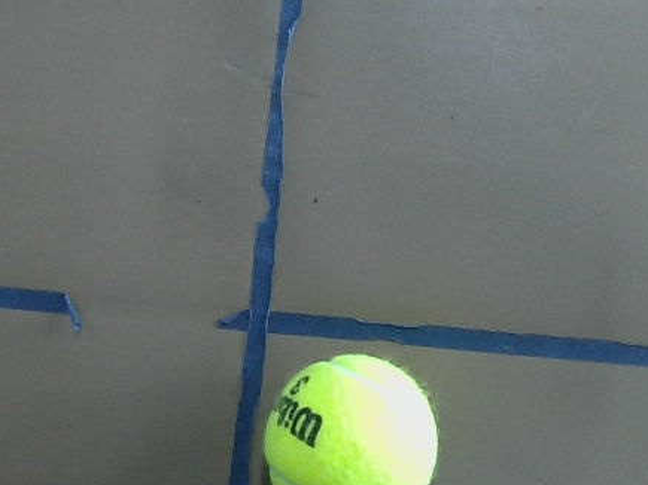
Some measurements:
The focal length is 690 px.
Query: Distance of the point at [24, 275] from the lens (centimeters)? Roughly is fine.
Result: About 33cm from the camera.
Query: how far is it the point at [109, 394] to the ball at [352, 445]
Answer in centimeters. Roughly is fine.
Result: Close to 13cm.
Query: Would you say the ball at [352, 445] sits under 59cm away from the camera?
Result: Yes
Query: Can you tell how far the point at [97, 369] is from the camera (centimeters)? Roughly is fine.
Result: That's 33cm.
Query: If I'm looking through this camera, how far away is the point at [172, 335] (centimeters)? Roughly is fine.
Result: 32cm, roughly.
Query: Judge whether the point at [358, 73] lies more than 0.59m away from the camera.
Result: No
